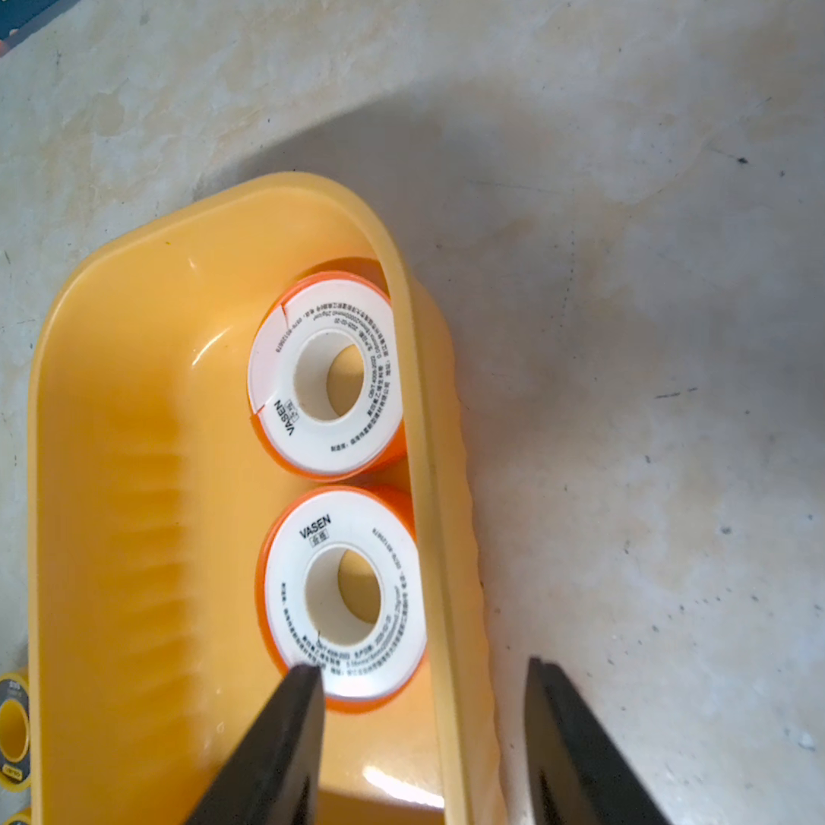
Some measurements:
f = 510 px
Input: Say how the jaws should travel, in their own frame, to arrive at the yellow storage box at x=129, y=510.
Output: Left by 117 mm, then down by 46 mm, then forward by 110 mm
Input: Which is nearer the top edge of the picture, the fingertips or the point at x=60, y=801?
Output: The fingertips
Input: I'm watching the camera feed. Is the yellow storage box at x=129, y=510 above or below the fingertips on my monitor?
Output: Above
